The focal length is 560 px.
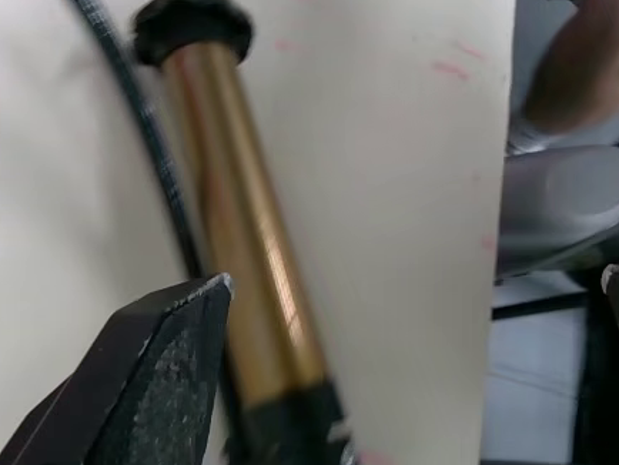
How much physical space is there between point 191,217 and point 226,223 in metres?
0.012

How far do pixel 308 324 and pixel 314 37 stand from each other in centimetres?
14.1

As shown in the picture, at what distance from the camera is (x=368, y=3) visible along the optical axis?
272mm

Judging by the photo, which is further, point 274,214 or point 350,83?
point 350,83

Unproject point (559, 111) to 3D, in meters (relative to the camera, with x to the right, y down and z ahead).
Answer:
(0.399, -0.193, 0.855)

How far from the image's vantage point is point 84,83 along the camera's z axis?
210 millimetres

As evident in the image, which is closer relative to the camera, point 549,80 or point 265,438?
point 265,438

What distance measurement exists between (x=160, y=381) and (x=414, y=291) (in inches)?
6.19

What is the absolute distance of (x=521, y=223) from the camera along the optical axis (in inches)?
15.94

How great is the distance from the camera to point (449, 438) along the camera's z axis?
0.650ft

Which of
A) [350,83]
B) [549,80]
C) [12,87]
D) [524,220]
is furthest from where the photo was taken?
[549,80]

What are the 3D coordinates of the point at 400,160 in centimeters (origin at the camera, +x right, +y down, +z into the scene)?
(4.0, -3.1, 24.1)

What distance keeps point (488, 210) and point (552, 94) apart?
2.322 ft

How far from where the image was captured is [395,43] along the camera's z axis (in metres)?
0.268

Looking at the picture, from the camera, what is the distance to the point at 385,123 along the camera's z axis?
24.6 centimetres

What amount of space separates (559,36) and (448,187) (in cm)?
71.6

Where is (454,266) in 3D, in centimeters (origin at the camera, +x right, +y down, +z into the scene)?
(6.0, 1.4, 22.8)

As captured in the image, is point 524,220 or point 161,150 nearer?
point 161,150

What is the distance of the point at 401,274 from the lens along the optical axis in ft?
0.715

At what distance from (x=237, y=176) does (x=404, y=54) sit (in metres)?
0.127

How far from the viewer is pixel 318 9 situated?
26.1cm

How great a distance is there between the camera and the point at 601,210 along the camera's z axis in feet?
1.218

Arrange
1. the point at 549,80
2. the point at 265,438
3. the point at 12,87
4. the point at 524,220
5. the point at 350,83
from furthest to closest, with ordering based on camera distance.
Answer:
1. the point at 549,80
2. the point at 524,220
3. the point at 350,83
4. the point at 12,87
5. the point at 265,438
